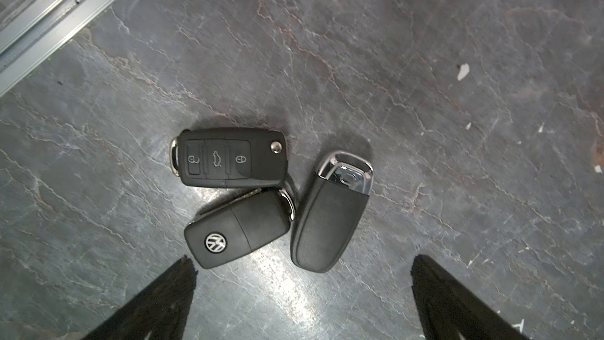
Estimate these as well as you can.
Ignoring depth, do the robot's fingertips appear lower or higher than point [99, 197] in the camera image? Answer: lower
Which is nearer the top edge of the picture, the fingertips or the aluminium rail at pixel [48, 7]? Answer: the aluminium rail at pixel [48, 7]
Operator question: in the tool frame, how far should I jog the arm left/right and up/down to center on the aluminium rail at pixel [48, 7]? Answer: left 143 mm; up 95 mm
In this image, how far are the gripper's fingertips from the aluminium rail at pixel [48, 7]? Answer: 191 mm
